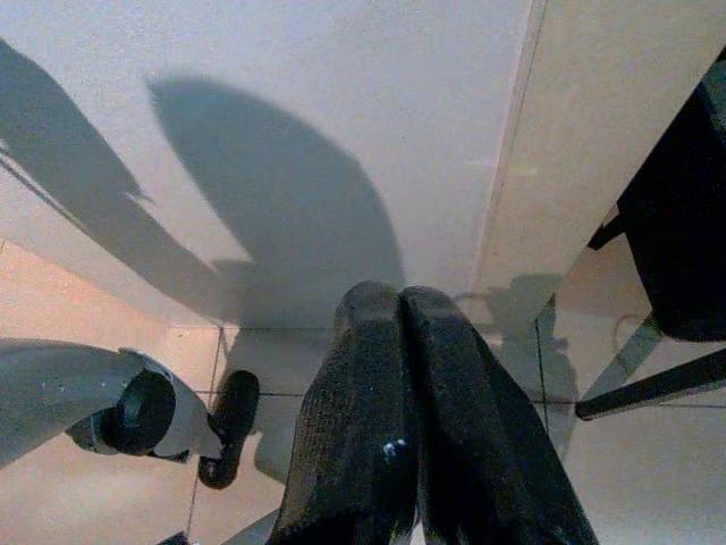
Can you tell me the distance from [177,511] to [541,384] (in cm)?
60.8

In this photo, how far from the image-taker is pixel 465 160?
329mm

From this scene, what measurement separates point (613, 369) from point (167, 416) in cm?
64.1

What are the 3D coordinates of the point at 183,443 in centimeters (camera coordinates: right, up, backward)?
(-20.2, -20.5, -52.0)

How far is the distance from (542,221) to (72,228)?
476 mm

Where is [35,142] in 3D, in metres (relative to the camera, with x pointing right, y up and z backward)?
(-0.249, 0.094, -0.349)

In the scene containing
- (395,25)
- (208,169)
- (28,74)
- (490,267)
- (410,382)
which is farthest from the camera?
(490,267)

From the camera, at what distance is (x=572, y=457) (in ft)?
2.194

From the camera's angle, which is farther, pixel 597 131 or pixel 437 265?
pixel 437 265

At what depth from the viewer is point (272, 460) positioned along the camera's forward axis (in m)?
0.716

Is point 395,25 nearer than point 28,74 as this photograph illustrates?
Yes

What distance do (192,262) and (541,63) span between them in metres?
0.436

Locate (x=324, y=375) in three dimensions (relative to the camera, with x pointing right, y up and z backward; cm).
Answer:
(-0.5, -1.7, -7.0)

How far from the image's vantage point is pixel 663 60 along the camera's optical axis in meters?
0.235

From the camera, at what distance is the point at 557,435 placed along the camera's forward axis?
683 millimetres

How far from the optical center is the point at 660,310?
28.34 inches

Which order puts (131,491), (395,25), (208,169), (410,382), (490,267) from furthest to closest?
1. (131,491)
2. (490,267)
3. (208,169)
4. (395,25)
5. (410,382)

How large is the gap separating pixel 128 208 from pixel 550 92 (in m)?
0.374

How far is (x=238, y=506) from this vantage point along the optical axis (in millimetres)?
698

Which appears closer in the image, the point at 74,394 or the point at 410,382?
the point at 410,382

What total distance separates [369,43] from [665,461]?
2.363ft

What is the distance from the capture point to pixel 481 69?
25.3 centimetres

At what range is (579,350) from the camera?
0.721 meters
